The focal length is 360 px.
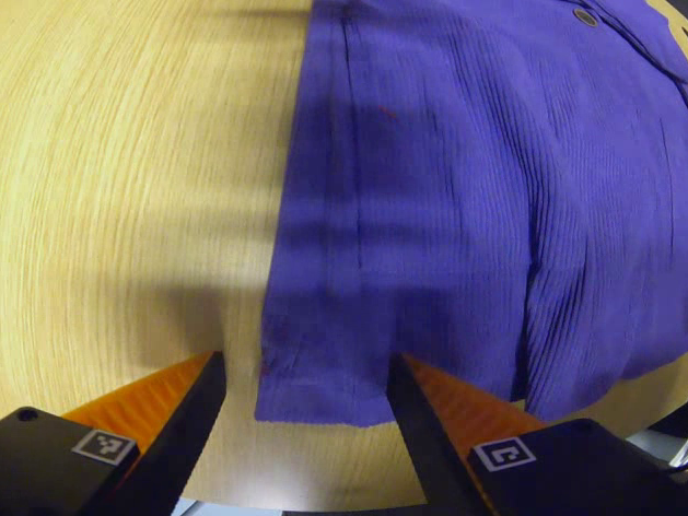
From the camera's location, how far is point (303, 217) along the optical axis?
134mm

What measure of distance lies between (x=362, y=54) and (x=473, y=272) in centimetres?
12.0

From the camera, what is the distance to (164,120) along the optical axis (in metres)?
0.127

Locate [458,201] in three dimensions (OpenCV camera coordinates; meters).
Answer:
(0.048, -0.025, 0.138)

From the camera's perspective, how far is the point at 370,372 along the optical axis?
0.446 feet

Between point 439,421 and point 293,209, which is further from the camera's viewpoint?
point 293,209

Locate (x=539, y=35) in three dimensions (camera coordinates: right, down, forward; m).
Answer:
(0.128, -0.150, 0.149)

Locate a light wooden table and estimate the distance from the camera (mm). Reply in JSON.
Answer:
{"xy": [79, 153], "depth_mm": 120}

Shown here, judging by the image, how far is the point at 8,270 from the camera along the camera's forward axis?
115 millimetres

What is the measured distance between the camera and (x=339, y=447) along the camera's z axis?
0.465 ft

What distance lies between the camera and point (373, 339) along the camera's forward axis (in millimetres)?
135

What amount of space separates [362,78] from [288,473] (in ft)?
0.698

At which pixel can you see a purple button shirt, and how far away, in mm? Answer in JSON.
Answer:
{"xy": [484, 153], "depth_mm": 140}

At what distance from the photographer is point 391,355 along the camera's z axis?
0.448 feet

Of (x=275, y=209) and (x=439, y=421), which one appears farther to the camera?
(x=275, y=209)

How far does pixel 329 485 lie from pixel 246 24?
266 millimetres

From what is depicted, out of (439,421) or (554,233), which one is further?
(554,233)

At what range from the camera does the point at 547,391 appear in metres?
0.140

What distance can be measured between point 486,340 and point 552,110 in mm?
137
